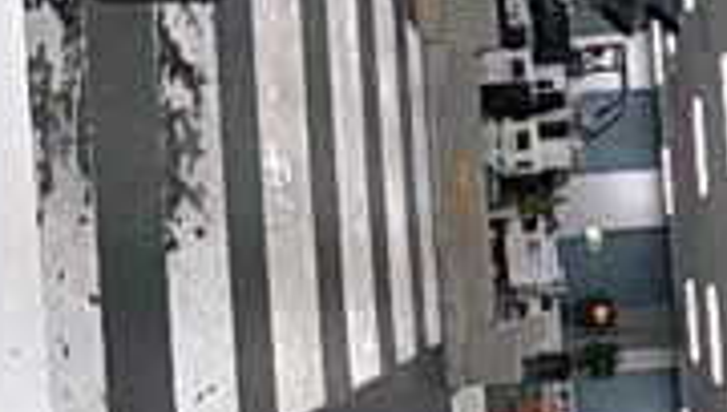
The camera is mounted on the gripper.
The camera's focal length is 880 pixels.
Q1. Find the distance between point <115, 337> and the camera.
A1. Around 7.3 feet.

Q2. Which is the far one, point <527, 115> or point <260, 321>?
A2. Point <527, 115>.

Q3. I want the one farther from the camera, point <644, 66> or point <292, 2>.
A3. Point <644, 66>.

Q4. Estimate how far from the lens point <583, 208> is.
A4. Around 43.8 feet.

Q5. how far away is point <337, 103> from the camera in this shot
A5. Around 13.9 feet.

